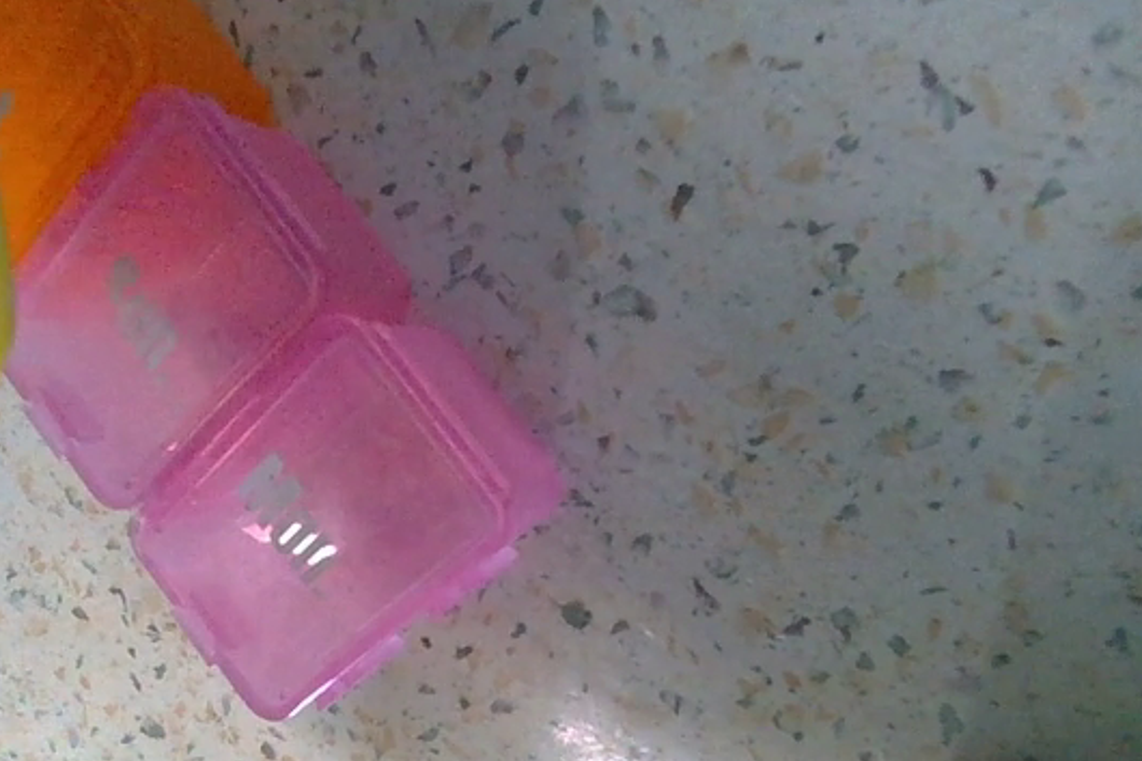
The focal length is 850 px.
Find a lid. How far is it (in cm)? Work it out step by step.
Position in the image: (324, 527)
Opposite edges: (247, 403), (416, 616)
Size in pixels = sqrt((416 - 247)^2 + (616 - 403)^2) = 272 px
Actual size: about 2.7 cm
Distance from the camera = focal length * actual size / size in pixels = 850 * 2.7 / 272 = 8.4 cm
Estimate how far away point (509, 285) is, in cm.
9.7
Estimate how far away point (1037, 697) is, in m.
0.086
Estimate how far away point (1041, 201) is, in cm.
7.9
